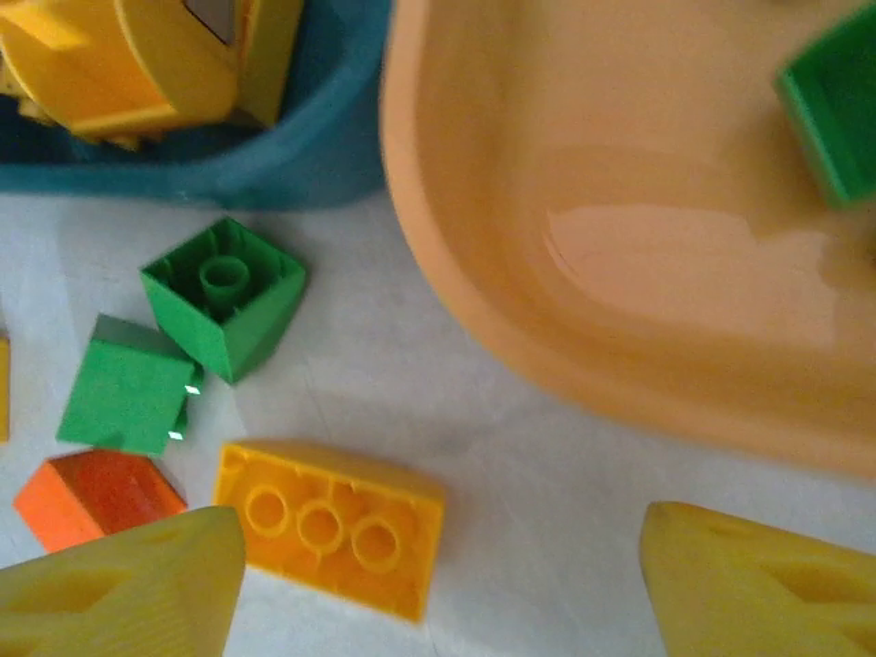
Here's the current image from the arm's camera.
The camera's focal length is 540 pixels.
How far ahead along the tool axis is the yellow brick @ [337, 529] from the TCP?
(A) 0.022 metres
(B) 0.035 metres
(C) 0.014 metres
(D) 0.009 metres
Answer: (B) 0.035 metres
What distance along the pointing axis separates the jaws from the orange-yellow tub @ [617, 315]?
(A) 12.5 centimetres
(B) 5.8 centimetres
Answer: (B) 5.8 centimetres
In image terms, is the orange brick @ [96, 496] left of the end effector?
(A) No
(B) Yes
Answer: (B) Yes
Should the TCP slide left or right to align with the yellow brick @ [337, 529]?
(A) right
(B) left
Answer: (B) left
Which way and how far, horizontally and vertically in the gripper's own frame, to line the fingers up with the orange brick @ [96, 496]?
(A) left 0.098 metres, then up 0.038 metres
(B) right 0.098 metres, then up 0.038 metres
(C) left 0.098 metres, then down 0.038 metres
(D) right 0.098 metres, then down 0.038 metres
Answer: (C) left 0.098 metres, then down 0.038 metres
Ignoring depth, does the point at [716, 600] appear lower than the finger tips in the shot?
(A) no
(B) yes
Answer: (B) yes
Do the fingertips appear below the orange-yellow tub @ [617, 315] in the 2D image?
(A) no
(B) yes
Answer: (B) yes
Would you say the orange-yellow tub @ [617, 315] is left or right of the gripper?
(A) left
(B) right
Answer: (B) right
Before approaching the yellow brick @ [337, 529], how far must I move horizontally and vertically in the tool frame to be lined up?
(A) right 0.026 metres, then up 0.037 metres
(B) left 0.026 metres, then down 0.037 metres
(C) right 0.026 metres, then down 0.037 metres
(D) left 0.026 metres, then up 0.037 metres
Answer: (B) left 0.026 metres, then down 0.037 metres
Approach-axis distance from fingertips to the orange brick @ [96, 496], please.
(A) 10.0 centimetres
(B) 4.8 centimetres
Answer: (B) 4.8 centimetres
